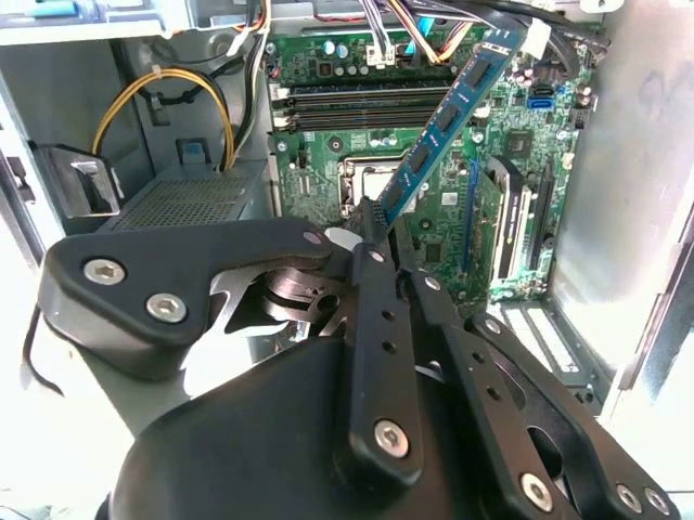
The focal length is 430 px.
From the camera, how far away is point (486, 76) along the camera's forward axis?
14.5 cm

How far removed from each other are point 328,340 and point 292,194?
28.7 cm

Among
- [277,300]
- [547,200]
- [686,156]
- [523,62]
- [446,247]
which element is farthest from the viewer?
[446,247]

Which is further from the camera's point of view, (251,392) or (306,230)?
(306,230)

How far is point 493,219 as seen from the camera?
0.307 metres

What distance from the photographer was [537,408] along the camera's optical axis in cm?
10.1

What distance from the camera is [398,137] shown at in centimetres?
34.1

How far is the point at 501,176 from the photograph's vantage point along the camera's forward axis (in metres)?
0.299

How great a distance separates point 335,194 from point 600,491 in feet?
1.010

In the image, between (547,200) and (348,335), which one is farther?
(547,200)

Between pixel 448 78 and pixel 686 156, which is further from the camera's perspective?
pixel 448 78

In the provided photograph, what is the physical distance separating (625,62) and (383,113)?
0.537 feet

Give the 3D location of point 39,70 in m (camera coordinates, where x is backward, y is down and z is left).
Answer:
(-0.219, -0.096, 0.158)

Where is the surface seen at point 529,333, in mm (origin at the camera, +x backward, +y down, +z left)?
(-382, 68, -164)

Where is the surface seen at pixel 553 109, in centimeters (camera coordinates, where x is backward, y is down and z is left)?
(-32.8, -11.3, -16.0)

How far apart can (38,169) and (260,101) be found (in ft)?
0.562

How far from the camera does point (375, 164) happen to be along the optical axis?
34.8cm

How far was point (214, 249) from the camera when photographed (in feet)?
0.310

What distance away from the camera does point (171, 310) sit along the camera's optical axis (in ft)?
0.248

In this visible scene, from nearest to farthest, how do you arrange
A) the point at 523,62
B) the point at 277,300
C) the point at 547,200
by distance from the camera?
1. the point at 277,300
2. the point at 523,62
3. the point at 547,200

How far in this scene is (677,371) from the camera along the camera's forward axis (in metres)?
0.255

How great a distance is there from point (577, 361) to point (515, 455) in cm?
32.5

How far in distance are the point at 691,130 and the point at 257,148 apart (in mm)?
291
